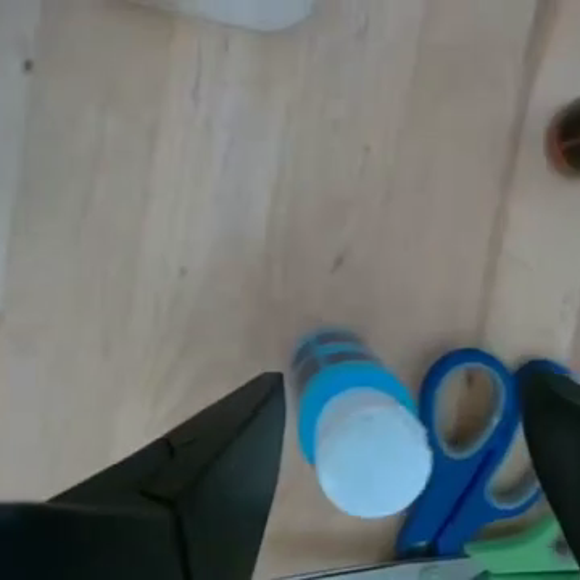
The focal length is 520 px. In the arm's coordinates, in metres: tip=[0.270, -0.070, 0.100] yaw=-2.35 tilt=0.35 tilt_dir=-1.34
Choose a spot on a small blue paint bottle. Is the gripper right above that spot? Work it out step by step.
Small blue paint bottle: pixel (360, 427)
Where the gripper would land: (348, 344)
Gap right in the image ≈ -0.006 m, after correcting for the viewing angle (in raw pixels, the point is right of the landing spot)
Gap up in the image ≈ -0.013 m
Image right, in the arm's axes = (cos(yaw), sin(yaw)) = (cos(-2.35), sin(-2.35)) = (-0.703, -0.711)
Image up, in the arm's axes = (-sin(yaw), cos(yaw)) = (0.711, -0.703)
Move = gap right × image right + gap up × image up = -0.006 × (-0.703, -0.711) + (-0.013) × (0.711, -0.703) = (-0.005, 0.013) m
Goal = tip + move = (0.270, -0.070) + (-0.005, 0.013) = (0.265, -0.057) m
Distance to move = √((-0.005)² + 0.013²) = 0.014 m
Lined up (within 0.02 m)? 0.014 < 0.02, so yes
